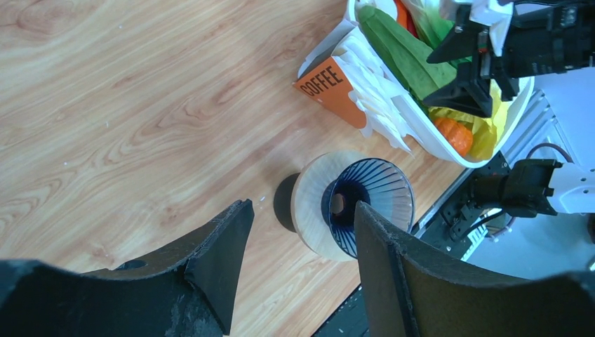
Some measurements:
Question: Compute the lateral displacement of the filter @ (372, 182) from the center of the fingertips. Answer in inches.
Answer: 2.9 in to the right.

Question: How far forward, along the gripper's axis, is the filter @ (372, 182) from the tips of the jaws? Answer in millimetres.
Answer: 111 mm.

